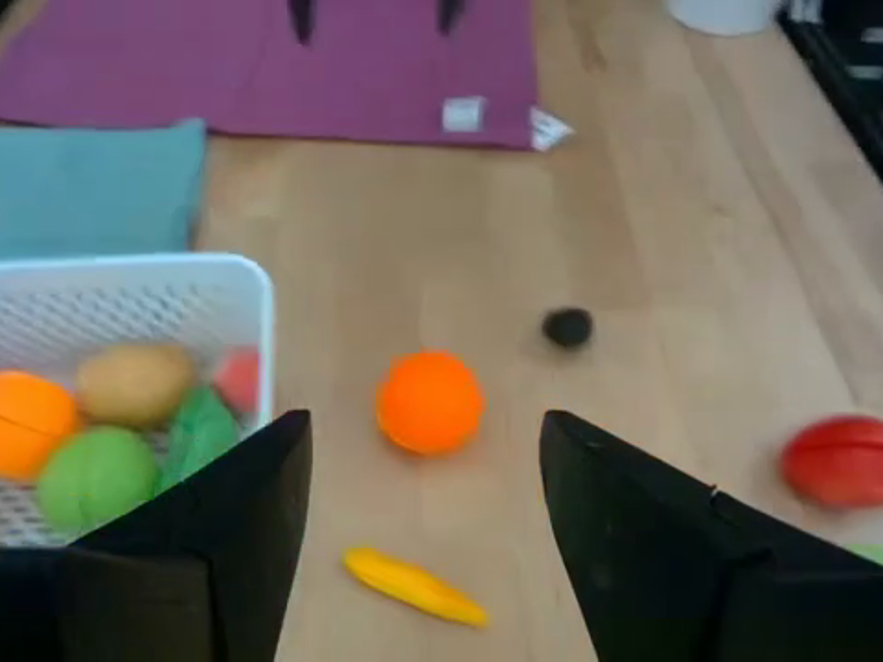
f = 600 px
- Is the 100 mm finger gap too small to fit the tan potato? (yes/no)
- no
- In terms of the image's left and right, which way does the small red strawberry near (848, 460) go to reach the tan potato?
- left
